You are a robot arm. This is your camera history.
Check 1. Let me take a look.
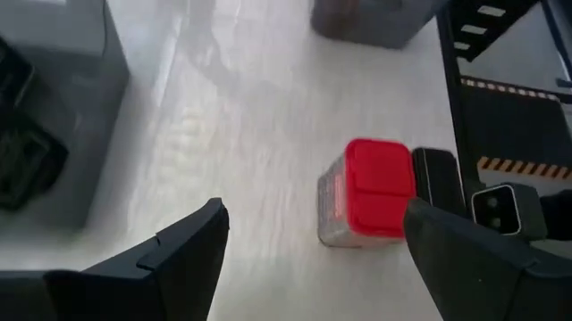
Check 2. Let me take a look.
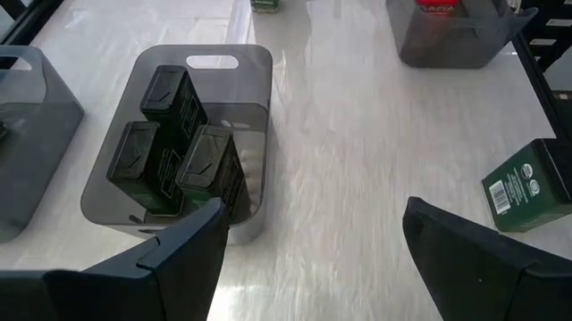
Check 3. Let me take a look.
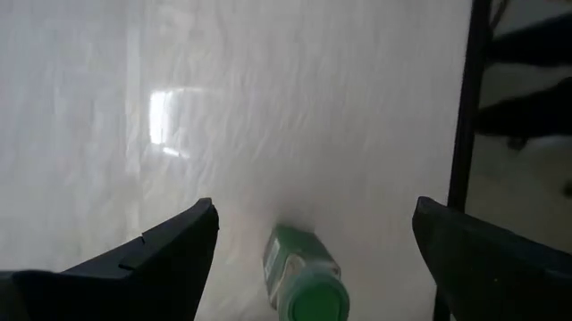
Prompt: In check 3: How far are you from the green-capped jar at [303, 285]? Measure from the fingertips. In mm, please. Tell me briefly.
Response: I estimate 99 mm.

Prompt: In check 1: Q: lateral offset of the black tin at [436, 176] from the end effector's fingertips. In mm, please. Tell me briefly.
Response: Approximately 90 mm right.

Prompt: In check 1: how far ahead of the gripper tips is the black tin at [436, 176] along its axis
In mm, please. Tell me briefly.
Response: 85 mm in the pointing direction.

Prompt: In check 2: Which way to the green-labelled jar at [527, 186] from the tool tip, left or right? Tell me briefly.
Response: I'd say right.

